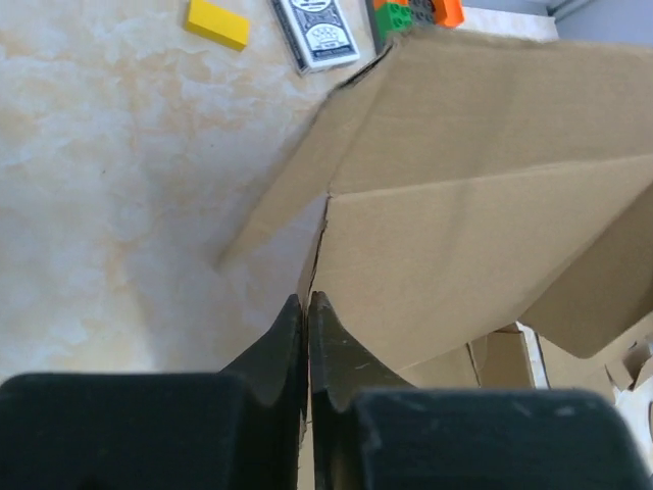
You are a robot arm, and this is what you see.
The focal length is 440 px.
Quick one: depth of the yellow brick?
13.9 in
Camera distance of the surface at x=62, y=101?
11.4 in
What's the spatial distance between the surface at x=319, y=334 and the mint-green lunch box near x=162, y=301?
Mint-green lunch box not visible
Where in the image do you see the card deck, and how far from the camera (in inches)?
x=315, y=34, 15.8 in
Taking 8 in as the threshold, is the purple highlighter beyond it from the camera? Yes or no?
Not in the image
